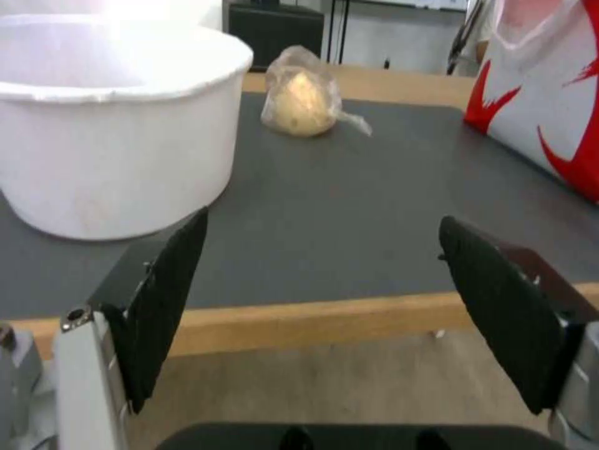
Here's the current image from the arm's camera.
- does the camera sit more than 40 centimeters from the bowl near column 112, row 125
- no
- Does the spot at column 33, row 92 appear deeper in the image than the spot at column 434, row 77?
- no
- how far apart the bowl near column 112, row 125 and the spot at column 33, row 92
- 3.8 centimeters
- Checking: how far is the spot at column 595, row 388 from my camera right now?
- 6.8 centimeters
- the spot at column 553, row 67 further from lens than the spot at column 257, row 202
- yes
